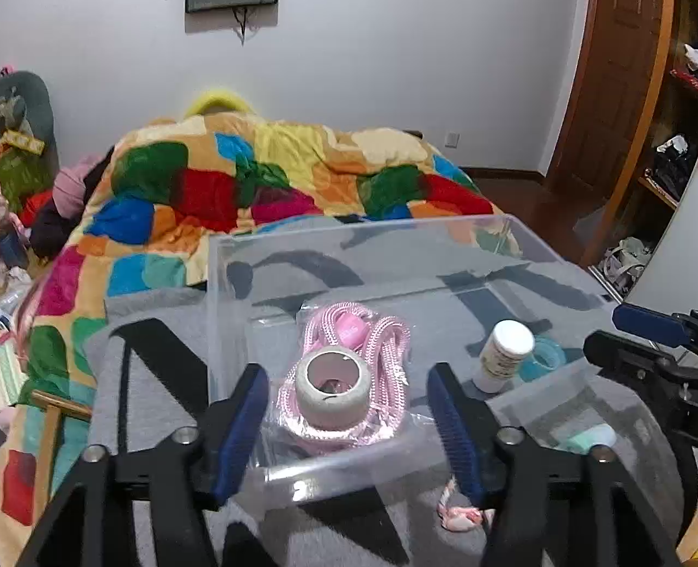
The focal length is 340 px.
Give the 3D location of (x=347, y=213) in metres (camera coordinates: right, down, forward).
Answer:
(-0.003, -0.146, 0.687)

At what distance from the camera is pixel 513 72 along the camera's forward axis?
158.3 centimetres

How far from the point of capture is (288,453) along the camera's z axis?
0.173 m

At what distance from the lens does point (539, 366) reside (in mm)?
216

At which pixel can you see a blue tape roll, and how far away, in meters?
(543, 359), 0.229 meters

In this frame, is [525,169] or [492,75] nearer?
[492,75]

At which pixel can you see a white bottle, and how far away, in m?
[504,353], 0.185 m

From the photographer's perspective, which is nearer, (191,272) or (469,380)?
(469,380)

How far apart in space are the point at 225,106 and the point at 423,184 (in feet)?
3.794

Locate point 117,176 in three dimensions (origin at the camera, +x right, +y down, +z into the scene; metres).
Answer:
(-0.436, -0.202, 0.495)

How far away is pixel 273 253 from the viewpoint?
0.739 ft

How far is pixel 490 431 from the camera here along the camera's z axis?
0.249ft

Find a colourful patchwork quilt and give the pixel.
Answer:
[268,190]

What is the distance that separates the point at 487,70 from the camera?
1548mm

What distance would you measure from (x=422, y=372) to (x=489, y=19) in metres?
2.023

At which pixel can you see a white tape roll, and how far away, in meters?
(333, 384), 0.168 meters

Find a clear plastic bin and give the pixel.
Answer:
(349, 457)

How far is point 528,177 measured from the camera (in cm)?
218.4

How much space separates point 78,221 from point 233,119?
474 mm

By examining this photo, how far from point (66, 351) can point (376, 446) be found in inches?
16.66

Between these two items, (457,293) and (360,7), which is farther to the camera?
(360,7)

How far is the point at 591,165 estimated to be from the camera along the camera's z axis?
166.3cm
